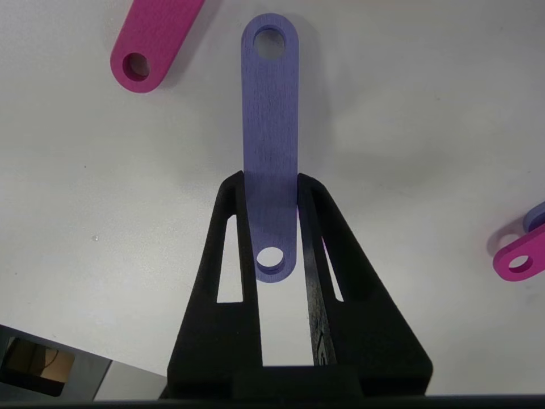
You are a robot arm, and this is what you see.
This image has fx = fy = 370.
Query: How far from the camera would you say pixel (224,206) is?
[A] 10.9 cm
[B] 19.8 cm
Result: A
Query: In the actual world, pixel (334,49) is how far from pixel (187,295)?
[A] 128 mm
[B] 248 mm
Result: A
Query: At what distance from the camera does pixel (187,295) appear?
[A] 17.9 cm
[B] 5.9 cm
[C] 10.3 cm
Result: A
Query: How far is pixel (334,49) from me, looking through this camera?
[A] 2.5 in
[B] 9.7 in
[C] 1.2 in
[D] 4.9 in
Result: D
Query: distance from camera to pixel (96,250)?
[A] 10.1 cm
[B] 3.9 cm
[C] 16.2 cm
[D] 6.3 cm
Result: C
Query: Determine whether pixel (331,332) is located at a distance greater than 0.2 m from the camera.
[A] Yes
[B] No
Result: B
